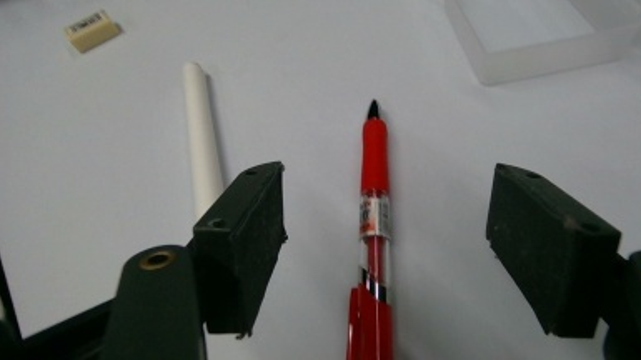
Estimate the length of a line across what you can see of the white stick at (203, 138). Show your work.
Actual size ≈ 1.3 cm
Opposite edges: (188, 140), (215, 137)
Apparent size = √((215 - 188)² + (140 - 137)²) = 27 px
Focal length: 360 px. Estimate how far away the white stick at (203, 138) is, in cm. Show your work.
Distance from the camera = focal length × actual size / apparent size = 360 × 1.3 / 27 = 17.3 cm
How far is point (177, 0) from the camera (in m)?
0.298
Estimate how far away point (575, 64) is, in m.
0.178
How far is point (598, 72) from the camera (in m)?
0.174
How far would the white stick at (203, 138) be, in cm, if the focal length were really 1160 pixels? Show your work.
Distance from the camera = focal length × actual size / apparent size = 1160 × 1.3 / 27 = 55.9 cm
